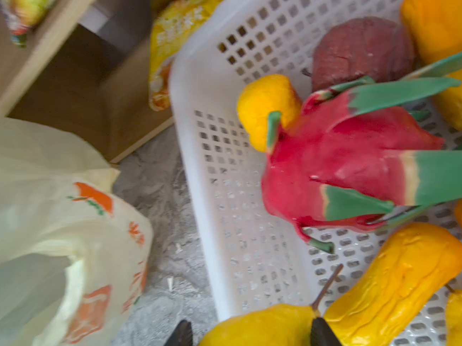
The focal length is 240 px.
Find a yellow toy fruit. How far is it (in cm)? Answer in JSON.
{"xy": [268, 95], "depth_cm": 20.8}
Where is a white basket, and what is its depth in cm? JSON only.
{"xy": [261, 35], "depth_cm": 20.4}
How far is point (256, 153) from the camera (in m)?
0.25
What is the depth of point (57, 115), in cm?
35.5
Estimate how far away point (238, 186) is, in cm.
21.7
